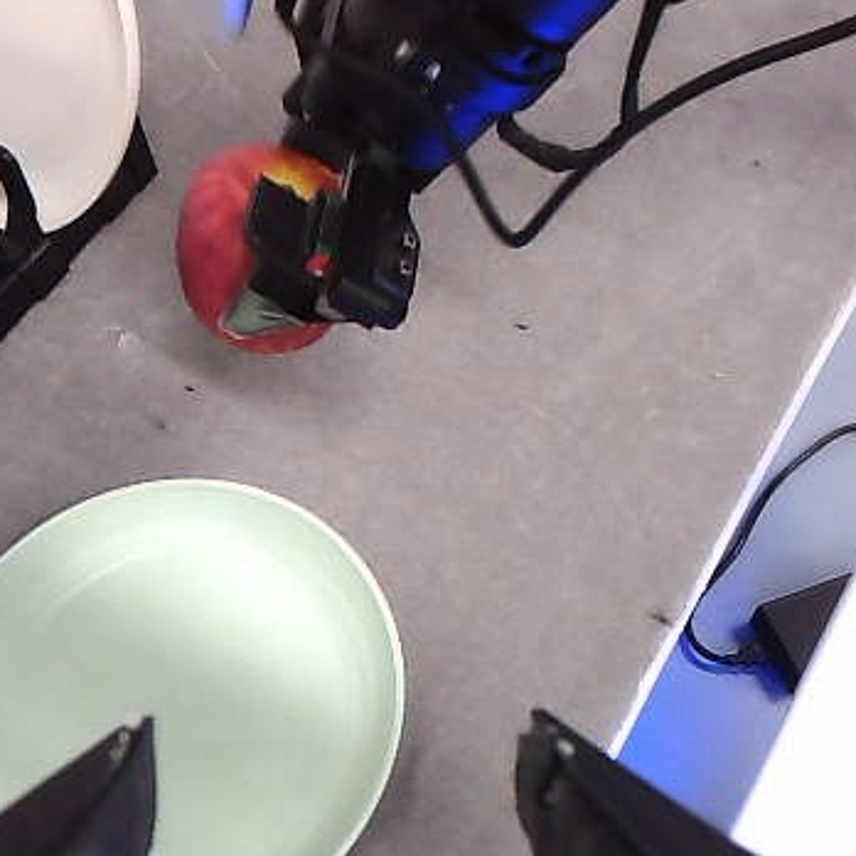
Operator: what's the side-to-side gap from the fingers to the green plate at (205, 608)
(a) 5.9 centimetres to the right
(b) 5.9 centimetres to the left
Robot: b
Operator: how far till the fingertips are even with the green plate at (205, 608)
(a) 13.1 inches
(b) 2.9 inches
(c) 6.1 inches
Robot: a
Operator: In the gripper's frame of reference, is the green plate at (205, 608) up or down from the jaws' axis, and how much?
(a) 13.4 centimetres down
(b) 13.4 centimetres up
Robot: a
